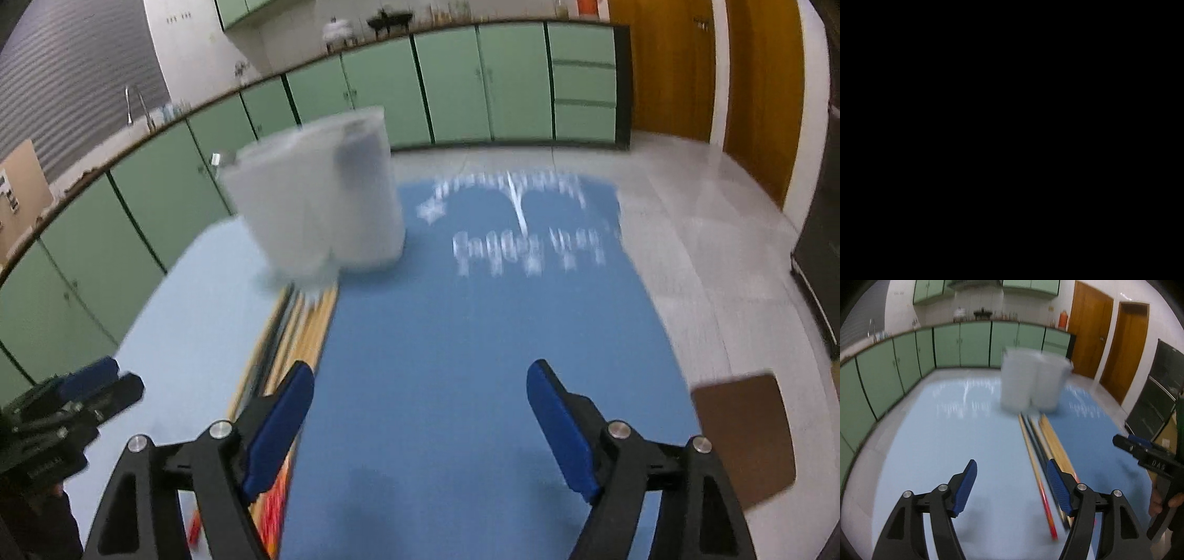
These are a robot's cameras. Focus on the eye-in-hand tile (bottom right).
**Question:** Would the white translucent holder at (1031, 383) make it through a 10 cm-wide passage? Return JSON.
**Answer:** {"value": true}

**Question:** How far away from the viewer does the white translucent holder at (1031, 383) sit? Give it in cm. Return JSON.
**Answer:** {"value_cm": 25.8}

